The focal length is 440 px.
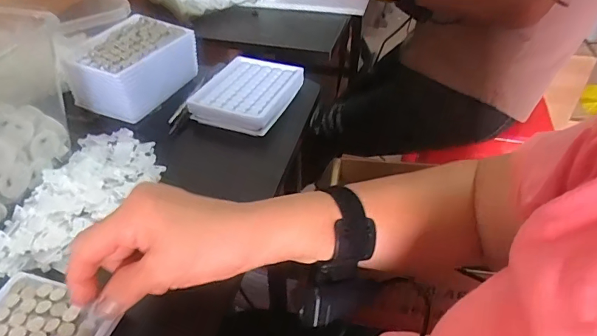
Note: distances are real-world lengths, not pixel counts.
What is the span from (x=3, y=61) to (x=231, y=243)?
13.97 inches

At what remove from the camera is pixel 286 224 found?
308 mm

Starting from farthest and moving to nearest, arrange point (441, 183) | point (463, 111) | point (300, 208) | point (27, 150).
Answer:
point (463, 111), point (27, 150), point (441, 183), point (300, 208)

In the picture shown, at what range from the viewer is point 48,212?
1.274 feet

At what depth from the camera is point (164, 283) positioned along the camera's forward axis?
11.06 inches

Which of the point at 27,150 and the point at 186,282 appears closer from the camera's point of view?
the point at 186,282

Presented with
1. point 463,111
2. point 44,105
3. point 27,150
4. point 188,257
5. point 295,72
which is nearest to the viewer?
point 188,257

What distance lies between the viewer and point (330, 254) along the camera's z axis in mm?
327

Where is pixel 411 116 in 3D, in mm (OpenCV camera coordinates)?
(245, -111, 953)

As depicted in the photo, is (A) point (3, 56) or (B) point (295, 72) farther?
(B) point (295, 72)

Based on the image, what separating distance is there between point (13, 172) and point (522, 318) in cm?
41.6

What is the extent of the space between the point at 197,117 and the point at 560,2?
0.606 metres

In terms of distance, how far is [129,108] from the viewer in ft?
1.669

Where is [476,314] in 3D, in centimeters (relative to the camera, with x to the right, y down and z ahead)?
(9.6, 7.9, 23.8)

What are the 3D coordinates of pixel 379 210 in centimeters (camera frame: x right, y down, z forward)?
(6.4, 3.3, 34.7)

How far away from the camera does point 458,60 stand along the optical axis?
2.841 feet

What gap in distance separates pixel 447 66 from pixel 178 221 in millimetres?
756

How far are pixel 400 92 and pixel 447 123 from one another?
14.0 cm

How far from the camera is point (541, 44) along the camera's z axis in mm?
801

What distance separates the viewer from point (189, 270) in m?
0.280

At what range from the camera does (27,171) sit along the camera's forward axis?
0.413 meters

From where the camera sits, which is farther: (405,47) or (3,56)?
(405,47)

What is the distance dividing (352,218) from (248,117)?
20.8 centimetres
